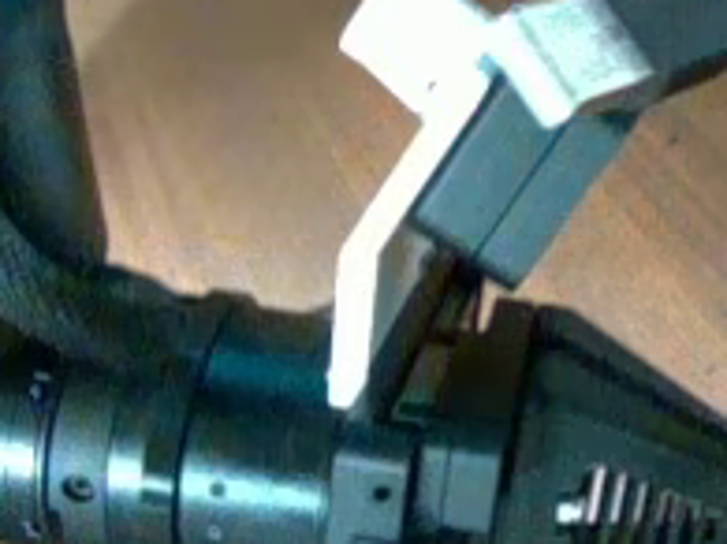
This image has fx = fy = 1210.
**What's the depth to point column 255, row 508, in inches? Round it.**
Depth: 10 inches.

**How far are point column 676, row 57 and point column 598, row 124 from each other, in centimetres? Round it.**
Approximately 2 centimetres.

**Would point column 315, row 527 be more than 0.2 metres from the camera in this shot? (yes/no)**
yes

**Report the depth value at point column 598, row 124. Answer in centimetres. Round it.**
Its depth is about 21 centimetres.

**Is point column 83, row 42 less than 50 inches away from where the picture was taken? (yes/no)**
yes

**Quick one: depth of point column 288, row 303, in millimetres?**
Somewhere near 623 millimetres.

